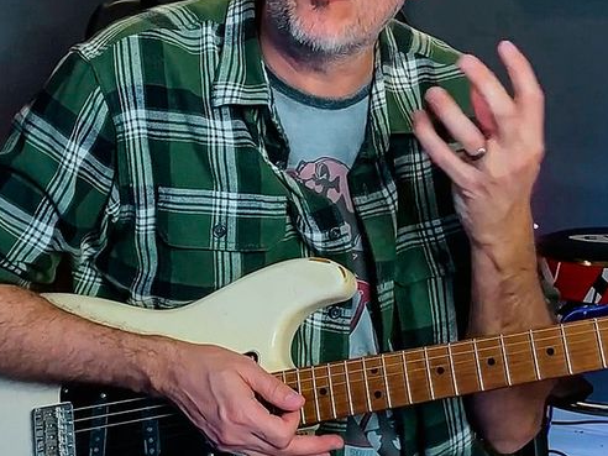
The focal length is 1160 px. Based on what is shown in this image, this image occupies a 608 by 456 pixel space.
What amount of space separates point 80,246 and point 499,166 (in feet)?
1.78

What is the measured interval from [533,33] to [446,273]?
5.77ft

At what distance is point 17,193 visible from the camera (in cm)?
139

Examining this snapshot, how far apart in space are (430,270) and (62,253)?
0.47 meters

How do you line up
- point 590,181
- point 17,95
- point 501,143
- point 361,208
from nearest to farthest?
1. point 501,143
2. point 361,208
3. point 17,95
4. point 590,181

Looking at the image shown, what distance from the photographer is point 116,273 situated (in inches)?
58.9

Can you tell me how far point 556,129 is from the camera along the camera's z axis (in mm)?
3139

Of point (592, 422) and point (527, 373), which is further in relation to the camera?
point (592, 422)

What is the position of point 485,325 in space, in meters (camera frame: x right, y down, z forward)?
(0.22, 0.12, 1.42)

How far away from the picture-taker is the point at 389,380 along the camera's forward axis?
1351 mm

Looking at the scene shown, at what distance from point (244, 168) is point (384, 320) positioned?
26cm

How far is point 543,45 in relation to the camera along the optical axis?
312cm

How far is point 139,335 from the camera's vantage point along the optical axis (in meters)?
1.37

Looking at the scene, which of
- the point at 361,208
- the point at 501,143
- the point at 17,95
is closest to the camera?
the point at 501,143

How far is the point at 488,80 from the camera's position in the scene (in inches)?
48.3

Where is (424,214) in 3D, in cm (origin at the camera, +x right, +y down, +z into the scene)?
(16, -2, 153)

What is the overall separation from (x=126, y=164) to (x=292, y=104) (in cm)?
24

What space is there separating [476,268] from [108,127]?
483 mm

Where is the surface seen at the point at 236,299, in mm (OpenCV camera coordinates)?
(-79, 84, 1376)

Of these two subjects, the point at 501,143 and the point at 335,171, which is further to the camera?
the point at 335,171

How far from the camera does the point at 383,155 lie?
1.53 meters

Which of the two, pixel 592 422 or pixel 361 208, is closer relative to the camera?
pixel 361 208

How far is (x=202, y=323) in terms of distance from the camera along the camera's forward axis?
1.37 m
